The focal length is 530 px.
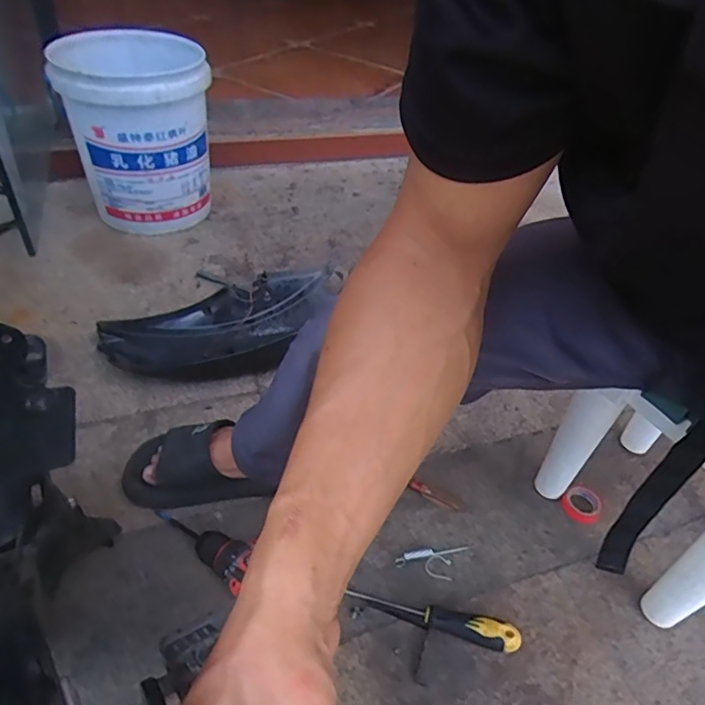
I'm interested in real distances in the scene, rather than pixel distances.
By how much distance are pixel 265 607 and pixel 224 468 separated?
1.637 feet

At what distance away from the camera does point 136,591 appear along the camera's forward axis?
0.629 metres

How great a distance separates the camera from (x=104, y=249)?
1.062 m

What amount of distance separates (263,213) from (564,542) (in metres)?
0.937

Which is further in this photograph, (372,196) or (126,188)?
(372,196)

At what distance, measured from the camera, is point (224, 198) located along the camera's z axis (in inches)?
50.24

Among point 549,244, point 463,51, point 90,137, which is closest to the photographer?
point 463,51

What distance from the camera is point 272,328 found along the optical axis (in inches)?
37.96

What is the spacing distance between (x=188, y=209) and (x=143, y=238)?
0.113 meters

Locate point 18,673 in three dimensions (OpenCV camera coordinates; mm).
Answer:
(-167, 161, 267)

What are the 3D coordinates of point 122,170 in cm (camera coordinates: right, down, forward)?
(-44.3, -35.1, 102.9)

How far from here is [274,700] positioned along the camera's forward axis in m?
0.205

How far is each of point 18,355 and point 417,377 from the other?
0.834 feet

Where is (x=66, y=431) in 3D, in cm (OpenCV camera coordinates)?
(-20.5, 5.7, 38.3)

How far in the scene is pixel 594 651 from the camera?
0.628 m

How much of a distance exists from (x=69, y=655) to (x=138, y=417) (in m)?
0.326

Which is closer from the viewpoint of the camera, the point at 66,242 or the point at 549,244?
the point at 549,244

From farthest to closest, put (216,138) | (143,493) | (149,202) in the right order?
(216,138) → (149,202) → (143,493)

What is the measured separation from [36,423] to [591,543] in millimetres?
677

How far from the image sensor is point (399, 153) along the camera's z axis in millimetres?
1521

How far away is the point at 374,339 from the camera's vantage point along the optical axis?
287 millimetres

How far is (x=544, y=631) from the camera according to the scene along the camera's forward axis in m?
0.641

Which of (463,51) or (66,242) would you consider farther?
(66,242)
